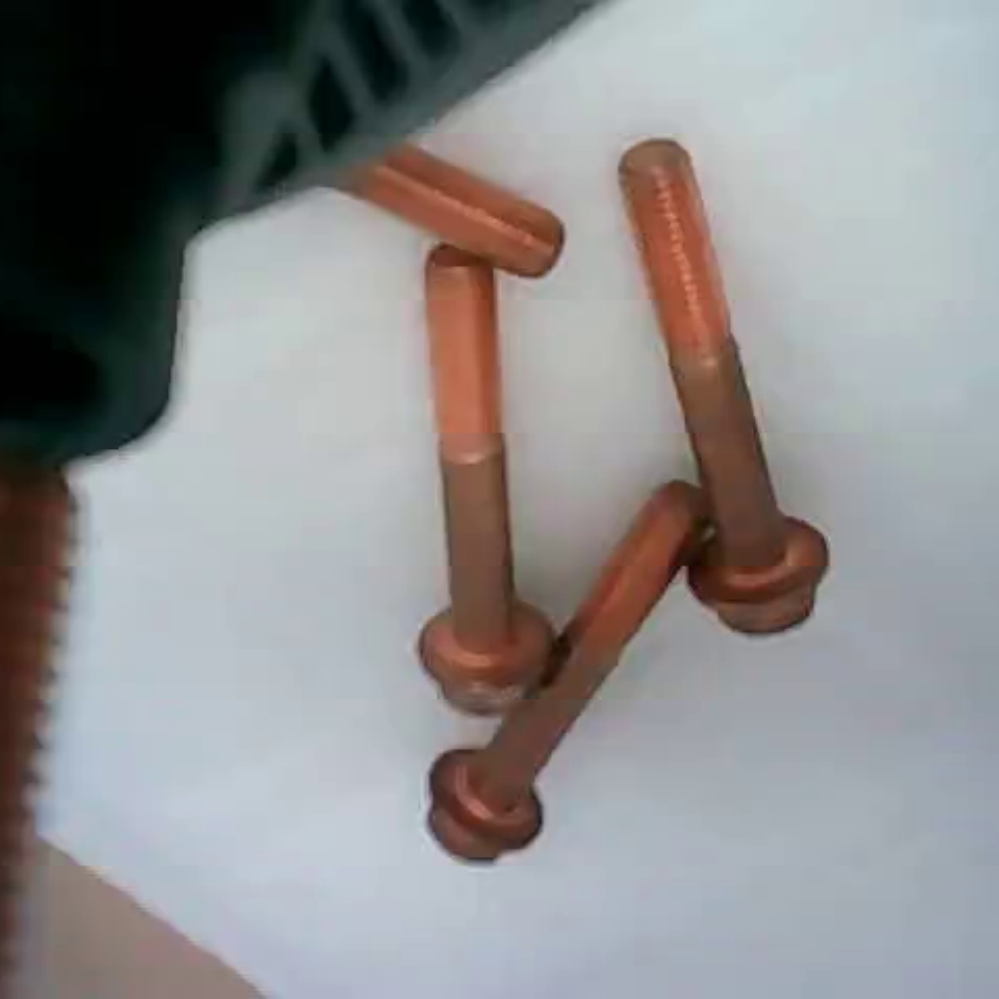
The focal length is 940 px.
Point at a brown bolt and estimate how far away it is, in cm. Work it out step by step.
Location: (758, 573)
Endpoints: (687, 155), (770, 631)
Size in pixels = √((770 − 687)² + (631 − 155)²) = 483 px
Physical size ≈ 7.1 cm
Distance = focal length × physical size ÷ size in pixels = 940 × 7.1 ÷ 483 = 13.8 cm
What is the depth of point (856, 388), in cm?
15.1
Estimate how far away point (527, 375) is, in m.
0.149
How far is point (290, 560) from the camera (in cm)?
15.7
